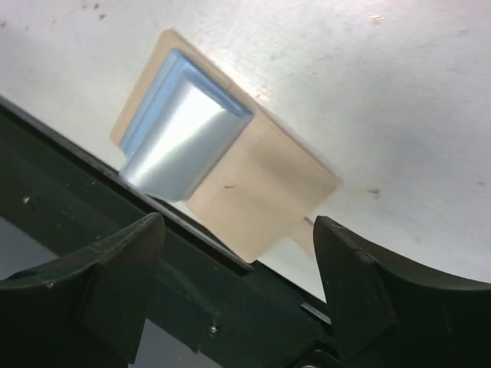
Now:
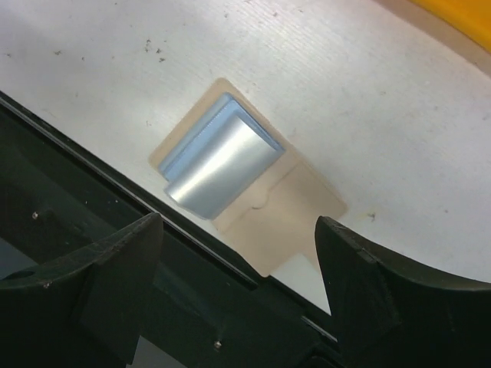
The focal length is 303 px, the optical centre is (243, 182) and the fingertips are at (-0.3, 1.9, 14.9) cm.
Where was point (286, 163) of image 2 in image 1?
[258, 130]
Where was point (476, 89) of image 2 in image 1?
out of view
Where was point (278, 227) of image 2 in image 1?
[259, 208]
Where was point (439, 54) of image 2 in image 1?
out of view
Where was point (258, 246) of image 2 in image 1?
[239, 229]
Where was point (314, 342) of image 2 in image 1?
[317, 334]
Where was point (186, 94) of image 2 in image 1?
[134, 56]
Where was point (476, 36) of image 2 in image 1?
out of view
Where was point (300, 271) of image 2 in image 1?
[290, 256]
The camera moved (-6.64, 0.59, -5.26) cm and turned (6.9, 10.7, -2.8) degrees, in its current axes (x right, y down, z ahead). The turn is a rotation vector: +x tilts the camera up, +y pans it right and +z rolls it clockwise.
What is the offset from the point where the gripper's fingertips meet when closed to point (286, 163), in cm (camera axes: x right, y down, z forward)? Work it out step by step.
Match in image 1: (258, 130)
Lens distortion: small
With the camera's turn undone = (258, 130) rotated by (-6.9, -10.7, 2.8) degrees = (203, 166)
Parallax in x = 203 - 286 = -83 px
Pixels from centre = 203 - 243 = -40 px
Depth = (focal length * move right - pixels from centre * move ahead) / parallax = (303 * (-6.64) - (-40) * (-5.26)) / (-83) = (-2011.92 - 210.4) / (-83) = -2222.32 / (-83) = 26.8 cm
Right of the camera = (x - centre x) * depth / focal length = (286 - 243) * 26.8 / 303 = 3.8 cm
Down from the camera = (y - centre y) * depth / focal length = (163 - 182) * 26.8 / 303 = -1.7 cm
Offset = (right, down, depth) - fingertips = (3.8, -1.7, 26.8) - (-0.3, 1.9, 14.9) = (4.1, -3.6, 11.9) cm
Between the fingers? no
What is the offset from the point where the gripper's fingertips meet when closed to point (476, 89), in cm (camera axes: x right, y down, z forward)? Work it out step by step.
Match in image 1: out of view, so can't triangulate
Estimated depth ≈ 22.9 cm
Right of the camera ≈ 17.9 cm
Down from the camera ≈ -7.2 cm
Offset = (right, down, depth) - fingertips = (17.9, -7.2, 22.9) - (-0.3, 1.9, 14.9) = (18.2, -9.1, 8.0) cm
Between the fingers? no
